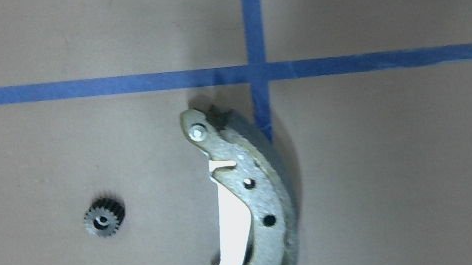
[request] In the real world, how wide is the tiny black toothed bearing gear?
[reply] Close to 20 mm.
